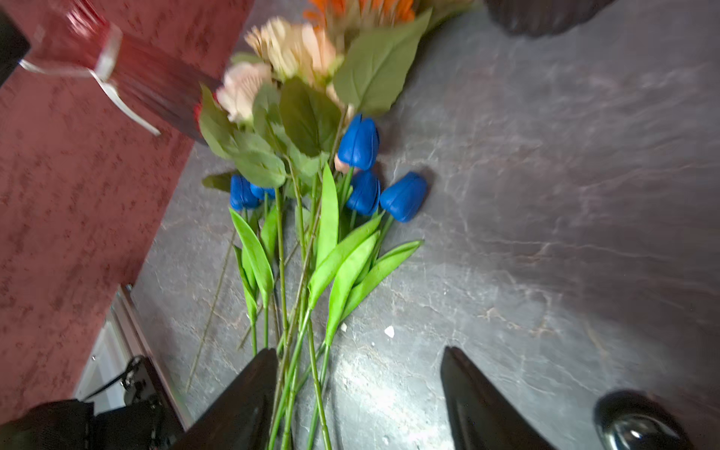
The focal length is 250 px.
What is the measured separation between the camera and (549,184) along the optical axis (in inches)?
7.38

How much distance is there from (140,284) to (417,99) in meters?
0.588

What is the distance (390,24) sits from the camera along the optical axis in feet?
0.683

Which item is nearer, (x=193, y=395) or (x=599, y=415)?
(x=599, y=415)

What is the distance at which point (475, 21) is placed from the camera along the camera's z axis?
248mm

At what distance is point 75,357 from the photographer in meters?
0.524

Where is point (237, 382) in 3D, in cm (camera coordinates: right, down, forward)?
(-3.5, 4.5, 7.6)

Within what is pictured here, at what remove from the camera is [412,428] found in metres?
0.199

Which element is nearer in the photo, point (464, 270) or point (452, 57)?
point (464, 270)

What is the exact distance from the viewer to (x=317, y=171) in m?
0.255

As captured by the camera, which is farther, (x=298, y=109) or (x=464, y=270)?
(x=298, y=109)

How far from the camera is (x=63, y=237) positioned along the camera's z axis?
0.455m

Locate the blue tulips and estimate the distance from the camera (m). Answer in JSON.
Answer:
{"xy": [360, 141], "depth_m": 0.208}

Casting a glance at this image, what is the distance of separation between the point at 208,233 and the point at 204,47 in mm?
387

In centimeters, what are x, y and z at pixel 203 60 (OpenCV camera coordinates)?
(-32.4, -31.5, 53.7)

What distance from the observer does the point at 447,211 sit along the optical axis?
22.2 centimetres

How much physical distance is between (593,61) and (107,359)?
0.807 meters

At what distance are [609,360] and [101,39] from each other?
0.550m
